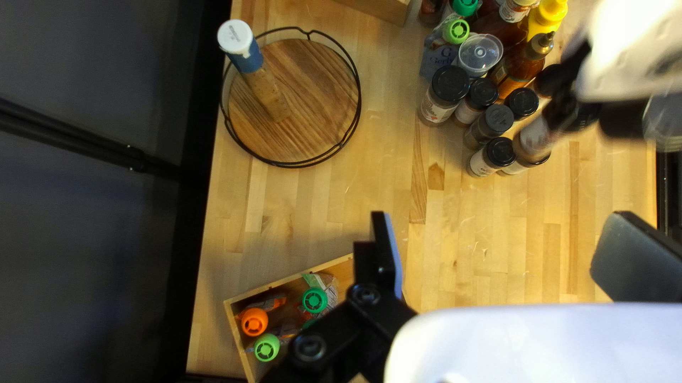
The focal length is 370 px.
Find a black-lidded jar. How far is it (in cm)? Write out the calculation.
Location: (493, 122)
Opposite edges: (477, 117), (497, 136)
Size in pixels = sqrt((497 - 477)**2 + (136 - 117)**2) = 28 px
Real size ~ 4.1 cm
Depth = focal length * real size / size in pixels = 370 * 4.1 / 28 = 54.2 cm
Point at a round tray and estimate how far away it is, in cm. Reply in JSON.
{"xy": [295, 143], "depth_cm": 64.0}
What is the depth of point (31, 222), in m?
0.50
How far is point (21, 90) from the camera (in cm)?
48.4
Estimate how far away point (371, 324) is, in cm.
9.6
